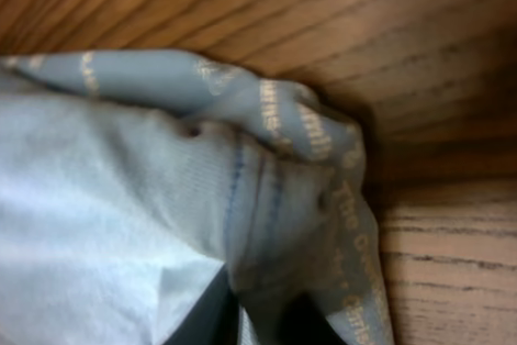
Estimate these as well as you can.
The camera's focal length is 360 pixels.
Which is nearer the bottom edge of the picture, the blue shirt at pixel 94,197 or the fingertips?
The fingertips are nearer the bottom of the picture than the blue shirt at pixel 94,197.
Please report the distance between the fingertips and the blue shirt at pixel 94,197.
My estimate: 5.7 centimetres.
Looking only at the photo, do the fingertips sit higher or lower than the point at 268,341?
The fingertips are higher in the photo.
